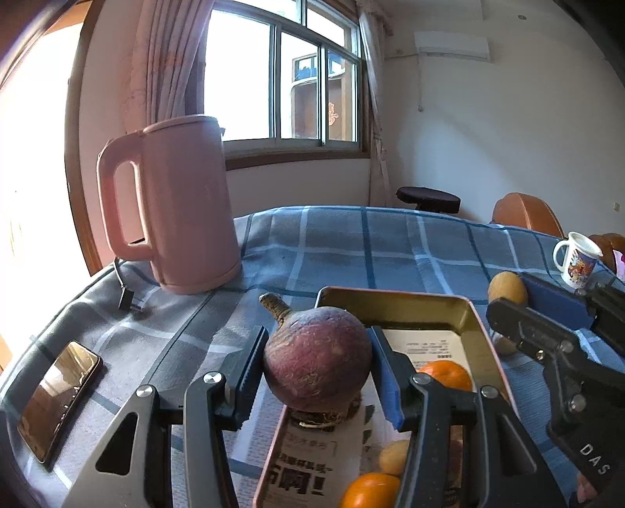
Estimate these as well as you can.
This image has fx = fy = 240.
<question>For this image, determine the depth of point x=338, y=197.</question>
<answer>77.8 in.</answer>
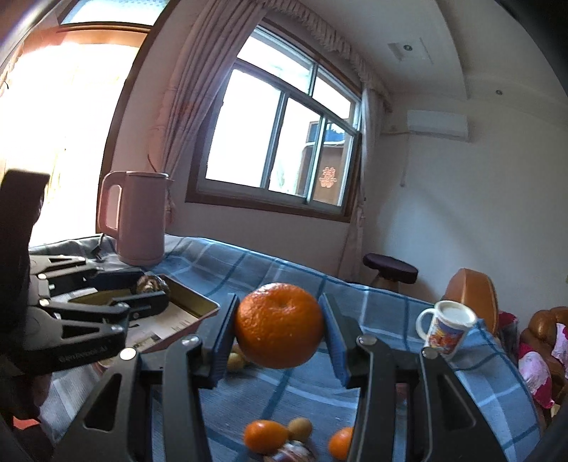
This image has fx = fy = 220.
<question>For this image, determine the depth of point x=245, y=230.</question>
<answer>61.8 in.</answer>
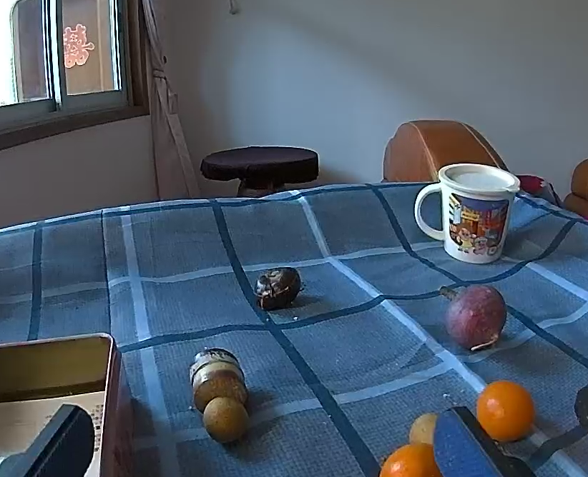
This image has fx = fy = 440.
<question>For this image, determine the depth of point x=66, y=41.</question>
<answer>69.7 in.</answer>
